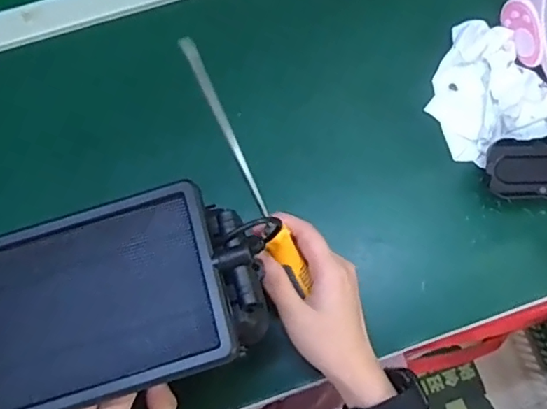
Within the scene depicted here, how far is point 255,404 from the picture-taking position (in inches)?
17.55

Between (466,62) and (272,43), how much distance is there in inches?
7.52

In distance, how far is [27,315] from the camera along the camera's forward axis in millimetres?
349

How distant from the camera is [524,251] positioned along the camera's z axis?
1.532 feet

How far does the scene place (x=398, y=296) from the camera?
468mm

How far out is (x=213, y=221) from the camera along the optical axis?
35.2cm

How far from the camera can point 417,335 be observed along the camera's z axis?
454mm

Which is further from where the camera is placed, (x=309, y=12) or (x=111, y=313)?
(x=309, y=12)

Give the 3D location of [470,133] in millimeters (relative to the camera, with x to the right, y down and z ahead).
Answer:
(183, -66, 490)

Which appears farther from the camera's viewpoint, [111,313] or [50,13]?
[50,13]

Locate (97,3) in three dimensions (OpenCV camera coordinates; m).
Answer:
(-0.180, -0.207, 0.566)

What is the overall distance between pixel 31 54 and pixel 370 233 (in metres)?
0.37

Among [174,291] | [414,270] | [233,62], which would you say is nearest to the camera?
[174,291]

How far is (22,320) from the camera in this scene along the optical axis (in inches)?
13.72

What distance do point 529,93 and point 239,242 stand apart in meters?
0.32

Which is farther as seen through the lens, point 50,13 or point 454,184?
point 50,13

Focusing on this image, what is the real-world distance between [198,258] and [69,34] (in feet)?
1.09

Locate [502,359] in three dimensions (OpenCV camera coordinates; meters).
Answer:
(0.473, 0.319, 1.092)

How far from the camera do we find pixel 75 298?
35.0cm

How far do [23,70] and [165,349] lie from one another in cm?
34.9

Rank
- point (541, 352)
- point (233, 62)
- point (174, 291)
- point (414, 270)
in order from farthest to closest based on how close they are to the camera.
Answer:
1. point (541, 352)
2. point (233, 62)
3. point (414, 270)
4. point (174, 291)

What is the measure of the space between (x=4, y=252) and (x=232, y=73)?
26.6 cm

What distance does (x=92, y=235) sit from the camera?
1.179 ft
